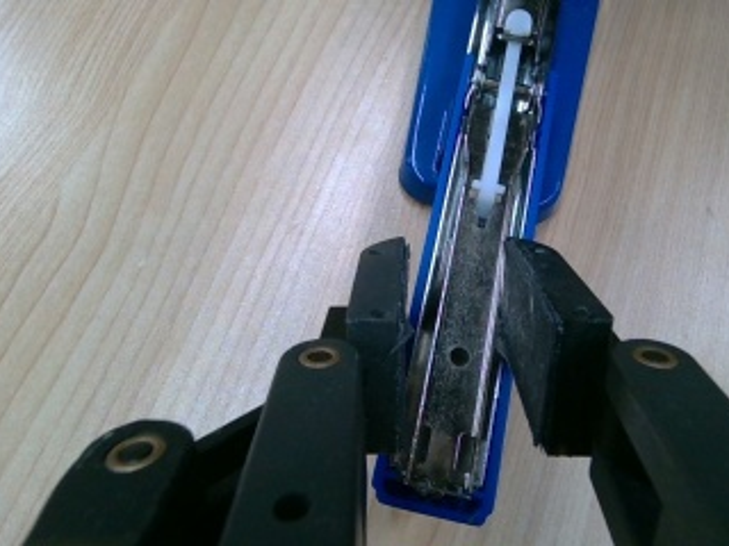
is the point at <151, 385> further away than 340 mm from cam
no
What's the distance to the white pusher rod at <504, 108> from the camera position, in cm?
Its depth is about 12.6 cm.
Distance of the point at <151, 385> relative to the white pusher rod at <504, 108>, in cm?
Straight line: 12.1 cm.
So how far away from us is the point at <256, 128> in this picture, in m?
The camera is 0.164 m from the point at <256, 128>.
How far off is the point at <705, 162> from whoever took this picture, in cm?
It's 15.3 cm away.
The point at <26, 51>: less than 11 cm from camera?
no
